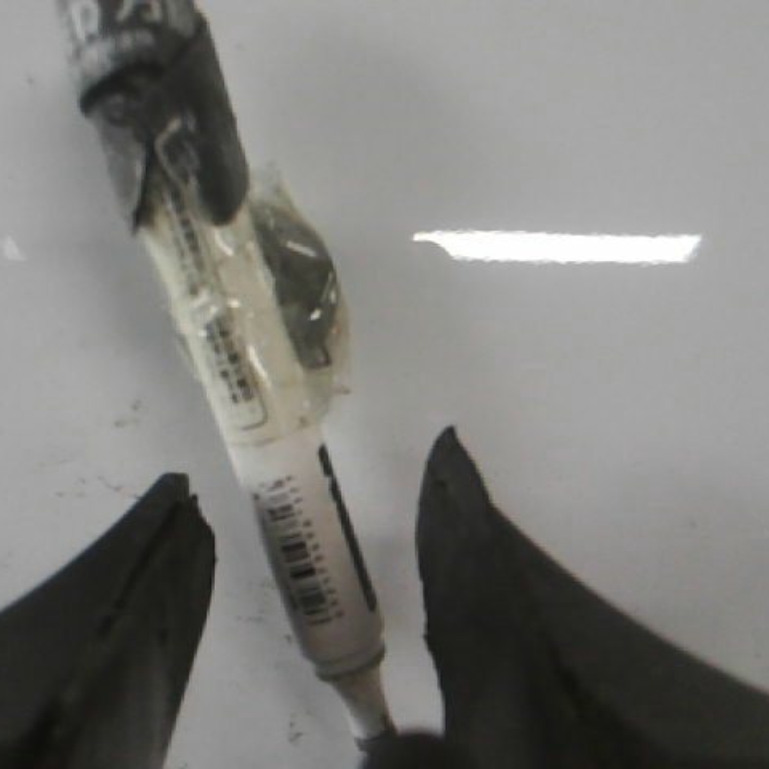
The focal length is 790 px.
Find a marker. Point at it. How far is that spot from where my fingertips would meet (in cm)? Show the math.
Where the fingertips would meet: at (314, 576), depth ≈ 11.6 cm
Marker: at (242, 265), depth ≈ 11.4 cm
Forward = object depth - fingertip depth = 11.4 - 11.6 = -0.2 cm
Right of the fingertips ≈ -1.0 cm
Down from the fingertips ≈ -4.6 cm
Distance = sqrt(forward^2 + right^2 + down^2) = sqrt((-0.2)^2 + (-1.0)^2 + (-4.6)^2) = 4.7 cm
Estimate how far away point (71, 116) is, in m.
0.138
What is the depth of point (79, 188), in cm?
13.9
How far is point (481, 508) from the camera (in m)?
0.101
